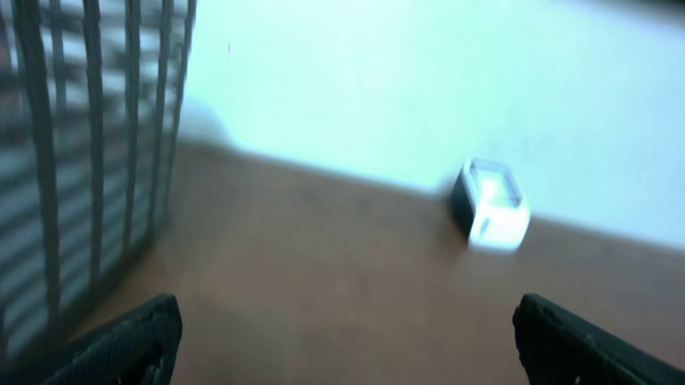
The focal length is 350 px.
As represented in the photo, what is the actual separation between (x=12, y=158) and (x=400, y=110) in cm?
49.3

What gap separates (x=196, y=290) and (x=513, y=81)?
20.96 inches

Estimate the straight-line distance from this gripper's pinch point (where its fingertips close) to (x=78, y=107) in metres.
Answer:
0.186

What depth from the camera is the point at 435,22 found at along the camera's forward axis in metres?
0.508

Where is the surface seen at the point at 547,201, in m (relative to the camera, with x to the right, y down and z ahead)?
(0.375, 0.015, 0.643)

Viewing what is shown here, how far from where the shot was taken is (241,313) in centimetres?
31.2

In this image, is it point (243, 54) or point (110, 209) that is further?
point (243, 54)

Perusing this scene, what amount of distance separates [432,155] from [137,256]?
0.461 metres

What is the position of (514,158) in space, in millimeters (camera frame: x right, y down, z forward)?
(294, -61, 603)

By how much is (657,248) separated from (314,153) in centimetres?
68.6

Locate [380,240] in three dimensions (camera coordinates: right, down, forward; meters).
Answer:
(0.046, 0.062, 0.466)

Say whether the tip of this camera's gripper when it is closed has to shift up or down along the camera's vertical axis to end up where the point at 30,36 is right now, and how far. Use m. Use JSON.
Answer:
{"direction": "up", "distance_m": 0.100}

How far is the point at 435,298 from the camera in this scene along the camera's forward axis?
1.273 feet

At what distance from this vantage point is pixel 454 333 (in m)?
0.349

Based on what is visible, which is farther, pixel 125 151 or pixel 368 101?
pixel 368 101

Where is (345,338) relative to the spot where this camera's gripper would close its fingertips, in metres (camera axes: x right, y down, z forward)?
(0.000, 0.098, 0.219)

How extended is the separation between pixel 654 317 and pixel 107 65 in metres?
0.654

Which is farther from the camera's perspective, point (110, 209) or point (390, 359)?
point (390, 359)

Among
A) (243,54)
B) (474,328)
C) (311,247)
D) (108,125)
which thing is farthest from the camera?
(243,54)

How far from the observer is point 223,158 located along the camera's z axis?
0.571 meters

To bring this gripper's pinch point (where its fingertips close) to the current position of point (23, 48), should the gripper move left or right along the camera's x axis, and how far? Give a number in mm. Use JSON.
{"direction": "left", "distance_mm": 133}

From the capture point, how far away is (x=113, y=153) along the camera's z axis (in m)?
0.233

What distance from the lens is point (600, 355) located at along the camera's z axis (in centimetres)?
6.3

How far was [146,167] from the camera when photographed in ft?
0.936

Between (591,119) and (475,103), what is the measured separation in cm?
19.9

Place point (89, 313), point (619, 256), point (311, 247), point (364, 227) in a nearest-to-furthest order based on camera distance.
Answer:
point (89, 313)
point (311, 247)
point (364, 227)
point (619, 256)

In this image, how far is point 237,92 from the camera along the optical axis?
55.5cm
